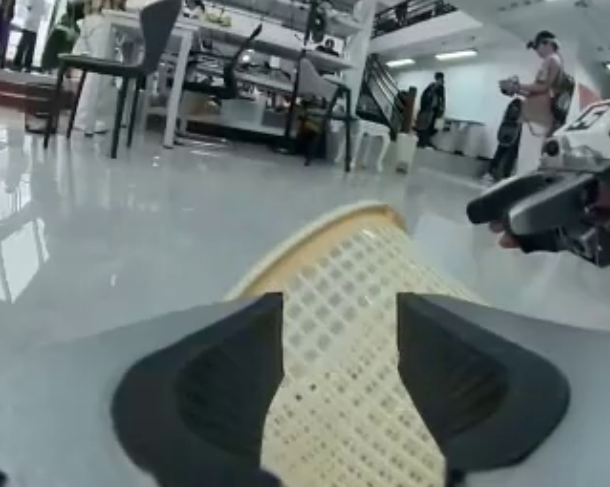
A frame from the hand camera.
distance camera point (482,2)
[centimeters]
About 292.1 centimeters
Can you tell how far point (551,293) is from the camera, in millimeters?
About 712 millimeters
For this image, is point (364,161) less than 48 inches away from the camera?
No
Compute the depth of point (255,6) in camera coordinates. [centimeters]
About 226.3 centimeters
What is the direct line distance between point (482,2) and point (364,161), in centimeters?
About 365.0 centimeters
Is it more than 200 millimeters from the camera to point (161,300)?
Yes
